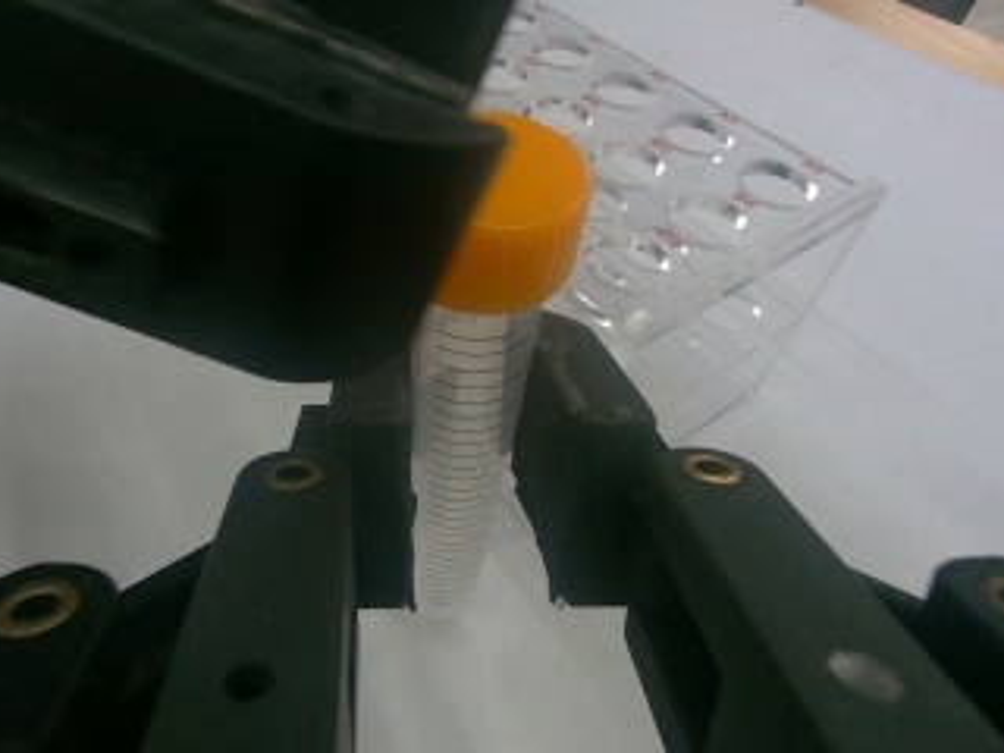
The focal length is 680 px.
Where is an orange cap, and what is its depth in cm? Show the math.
Location: (512, 258)
Opposite edges: (495, 311), (544, 126)
Span in the image = √((544 - 495)² + (311 - 126)²) = 191 px
Physical span ≈ 1.8 cm
Depth = focal length · physical span / span in the image = 680 · 1.8 / 191 = 6.4 cm
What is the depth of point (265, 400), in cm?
20.0
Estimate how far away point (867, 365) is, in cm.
21.0
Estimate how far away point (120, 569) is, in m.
0.166
